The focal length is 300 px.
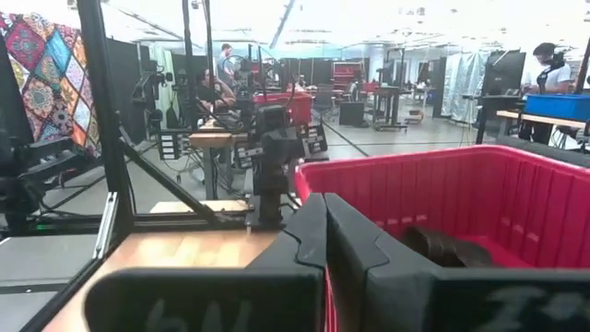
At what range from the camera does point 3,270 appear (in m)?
0.61

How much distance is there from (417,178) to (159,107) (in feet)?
7.61

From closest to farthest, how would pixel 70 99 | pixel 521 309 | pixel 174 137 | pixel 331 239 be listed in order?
pixel 521 309 → pixel 331 239 → pixel 174 137 → pixel 70 99

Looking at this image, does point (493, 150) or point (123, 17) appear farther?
point (123, 17)

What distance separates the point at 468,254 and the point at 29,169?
1.00 meters

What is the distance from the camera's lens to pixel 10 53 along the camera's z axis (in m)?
2.57

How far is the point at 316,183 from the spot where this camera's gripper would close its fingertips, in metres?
0.49

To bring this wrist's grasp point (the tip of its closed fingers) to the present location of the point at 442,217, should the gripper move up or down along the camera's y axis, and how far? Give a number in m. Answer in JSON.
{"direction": "down", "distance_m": 0.093}

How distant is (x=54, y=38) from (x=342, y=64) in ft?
13.51

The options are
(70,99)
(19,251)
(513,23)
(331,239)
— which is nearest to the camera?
(331,239)

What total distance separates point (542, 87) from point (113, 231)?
16.627 ft

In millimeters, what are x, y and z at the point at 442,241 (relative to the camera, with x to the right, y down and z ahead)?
(267, 137, 541)

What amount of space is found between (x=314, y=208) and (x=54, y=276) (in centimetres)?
71.9

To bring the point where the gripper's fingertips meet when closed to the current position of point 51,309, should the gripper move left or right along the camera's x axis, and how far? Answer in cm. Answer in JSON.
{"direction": "left", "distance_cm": 42.2}

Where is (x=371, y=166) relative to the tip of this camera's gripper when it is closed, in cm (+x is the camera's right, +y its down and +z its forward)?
(14.1, -1.8, 49.2)

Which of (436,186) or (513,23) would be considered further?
(513,23)

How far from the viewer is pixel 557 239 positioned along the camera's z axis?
506 mm

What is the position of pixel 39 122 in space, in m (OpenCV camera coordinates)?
(-2.457, -0.419, 2.828)

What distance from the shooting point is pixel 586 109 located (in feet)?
9.04

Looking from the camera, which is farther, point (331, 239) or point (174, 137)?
point (174, 137)

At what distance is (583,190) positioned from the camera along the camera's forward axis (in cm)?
46.0

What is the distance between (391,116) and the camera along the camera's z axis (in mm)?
5584

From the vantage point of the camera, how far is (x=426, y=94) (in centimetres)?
564.6

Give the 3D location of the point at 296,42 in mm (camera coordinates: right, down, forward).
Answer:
(15, -2120, 5135)

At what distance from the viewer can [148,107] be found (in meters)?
1.94

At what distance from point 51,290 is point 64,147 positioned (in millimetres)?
506

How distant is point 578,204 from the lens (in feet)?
1.54
